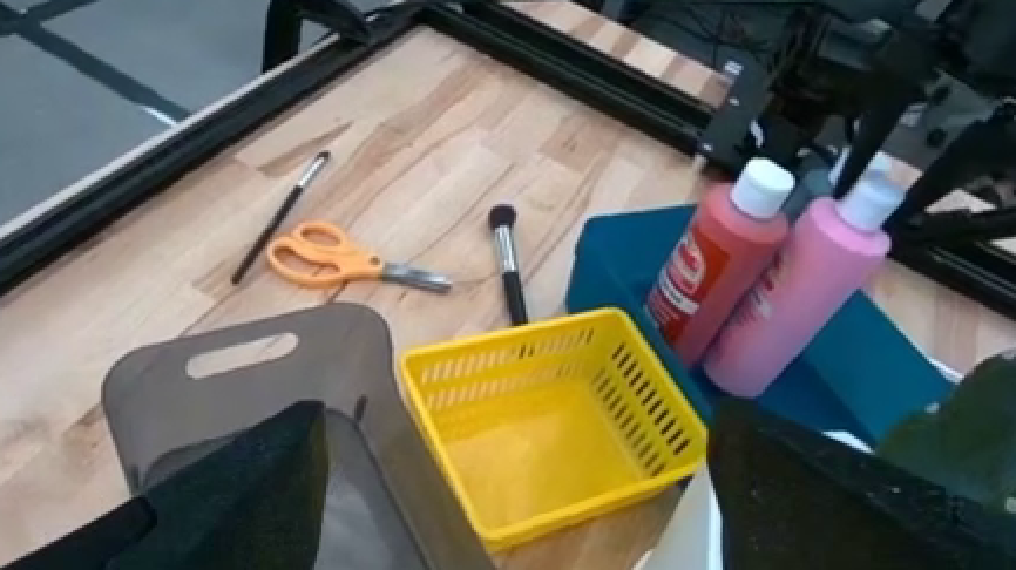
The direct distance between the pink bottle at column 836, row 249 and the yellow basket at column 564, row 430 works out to 18.7 cm.
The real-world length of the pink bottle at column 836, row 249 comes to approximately 16.7 cm.
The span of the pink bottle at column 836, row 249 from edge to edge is 4.9 cm.
